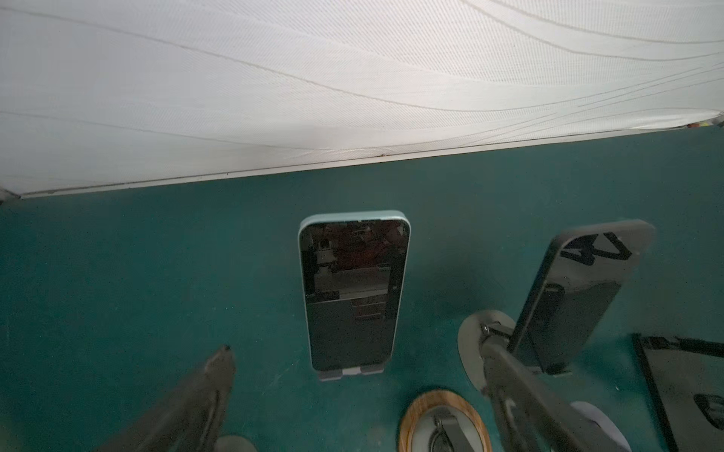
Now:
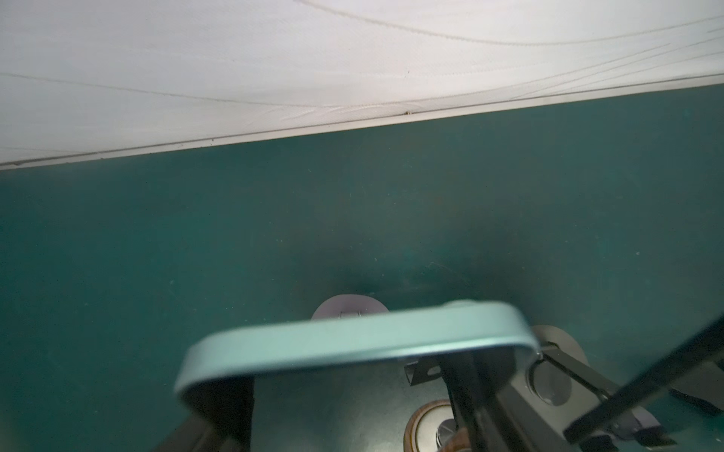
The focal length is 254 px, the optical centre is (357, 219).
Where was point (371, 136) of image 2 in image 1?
[356, 172]
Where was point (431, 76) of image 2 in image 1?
[399, 129]
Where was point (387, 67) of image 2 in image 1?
[367, 123]
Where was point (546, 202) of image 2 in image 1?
[486, 220]
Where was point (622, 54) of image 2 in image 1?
[527, 119]
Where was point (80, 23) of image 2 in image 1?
[153, 90]
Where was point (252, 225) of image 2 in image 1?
[261, 240]
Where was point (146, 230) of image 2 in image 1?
[169, 246]
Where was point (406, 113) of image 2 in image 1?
[382, 155]
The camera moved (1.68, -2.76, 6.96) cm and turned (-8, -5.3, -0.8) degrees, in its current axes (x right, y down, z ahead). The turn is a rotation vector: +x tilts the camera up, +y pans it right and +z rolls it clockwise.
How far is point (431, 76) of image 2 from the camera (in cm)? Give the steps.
Match in image 1: (399, 129)
Lens distortion: small, but non-square pixels can throw off triangulation
Estimated depth ≈ 25.4 cm
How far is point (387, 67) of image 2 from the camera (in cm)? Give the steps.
Match in image 1: (367, 123)
Lens distortion: small, but non-square pixels can throw off triangulation
Estimated depth ≈ 23.7 cm
